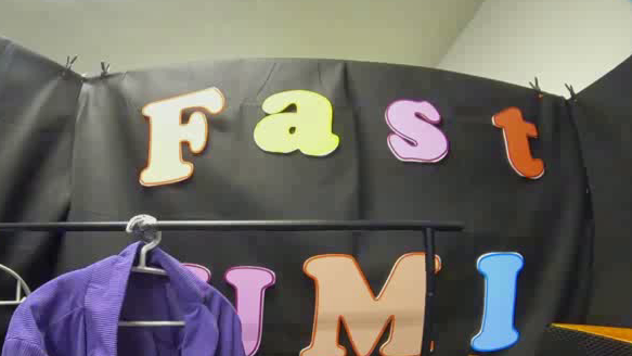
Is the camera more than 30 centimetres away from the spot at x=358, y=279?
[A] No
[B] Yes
B
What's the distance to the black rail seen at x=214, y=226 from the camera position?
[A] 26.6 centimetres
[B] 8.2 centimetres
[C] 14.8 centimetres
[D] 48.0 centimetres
D
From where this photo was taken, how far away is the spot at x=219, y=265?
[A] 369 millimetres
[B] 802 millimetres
B
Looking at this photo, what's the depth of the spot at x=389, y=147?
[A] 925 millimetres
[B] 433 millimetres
A
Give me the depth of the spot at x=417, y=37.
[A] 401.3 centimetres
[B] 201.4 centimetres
B
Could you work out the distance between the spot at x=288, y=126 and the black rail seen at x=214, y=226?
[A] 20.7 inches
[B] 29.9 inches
A
